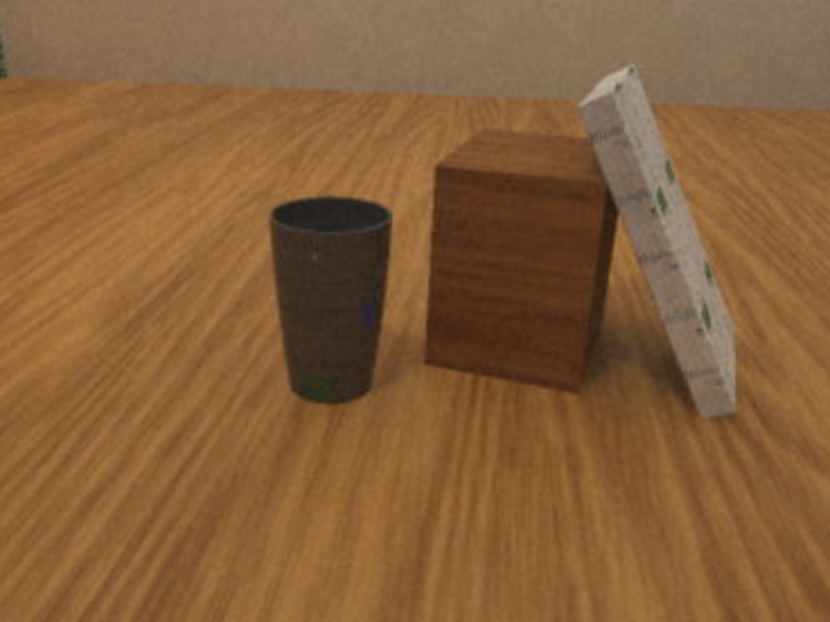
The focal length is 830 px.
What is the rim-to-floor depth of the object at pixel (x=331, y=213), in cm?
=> 7 centimetres.
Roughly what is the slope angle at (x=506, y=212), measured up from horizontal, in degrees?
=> 90°.
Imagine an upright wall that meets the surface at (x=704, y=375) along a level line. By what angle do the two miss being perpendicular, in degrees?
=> 89°.
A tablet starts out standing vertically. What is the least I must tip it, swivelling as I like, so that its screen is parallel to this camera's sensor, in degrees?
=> 24°.
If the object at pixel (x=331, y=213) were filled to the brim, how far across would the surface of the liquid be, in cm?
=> 5 centimetres.
